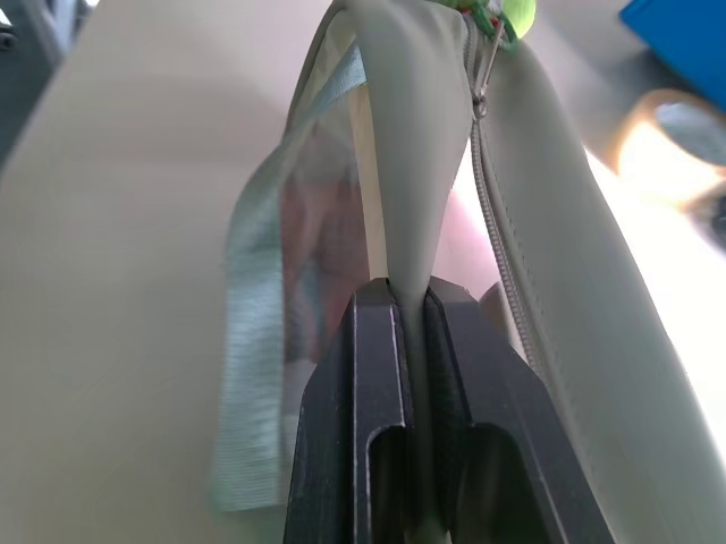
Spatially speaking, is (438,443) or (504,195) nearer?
(438,443)

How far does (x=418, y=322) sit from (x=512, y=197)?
52 mm

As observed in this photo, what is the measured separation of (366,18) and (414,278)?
0.064 metres

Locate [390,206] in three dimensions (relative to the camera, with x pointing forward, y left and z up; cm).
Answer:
(8.6, -0.7, 1.3)

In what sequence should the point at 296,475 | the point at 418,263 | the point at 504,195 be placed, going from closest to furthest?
the point at 296,475 < the point at 418,263 < the point at 504,195

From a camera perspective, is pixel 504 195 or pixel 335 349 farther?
pixel 504 195

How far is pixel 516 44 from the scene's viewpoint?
128 mm

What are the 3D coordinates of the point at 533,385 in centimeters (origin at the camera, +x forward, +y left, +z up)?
(6.1, -2.4, -1.6)

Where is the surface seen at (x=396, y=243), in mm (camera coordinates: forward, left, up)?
(84, -7, 5)

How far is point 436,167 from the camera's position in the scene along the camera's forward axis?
0.089 meters

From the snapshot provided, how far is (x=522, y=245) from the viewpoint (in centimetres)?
10.4

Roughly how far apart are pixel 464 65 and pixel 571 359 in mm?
79

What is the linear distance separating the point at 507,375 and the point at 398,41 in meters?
0.077

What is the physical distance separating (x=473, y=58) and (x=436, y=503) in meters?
0.111

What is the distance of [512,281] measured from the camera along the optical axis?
0.102 metres

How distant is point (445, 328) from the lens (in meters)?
0.070

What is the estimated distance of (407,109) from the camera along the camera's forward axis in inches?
3.63

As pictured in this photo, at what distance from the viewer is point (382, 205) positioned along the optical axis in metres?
0.088

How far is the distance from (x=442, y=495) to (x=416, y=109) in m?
0.072

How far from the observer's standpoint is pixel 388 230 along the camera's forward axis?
8.6cm

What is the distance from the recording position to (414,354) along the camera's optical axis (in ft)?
0.241

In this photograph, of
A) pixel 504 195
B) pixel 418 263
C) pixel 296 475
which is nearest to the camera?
pixel 296 475

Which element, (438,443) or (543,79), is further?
(543,79)
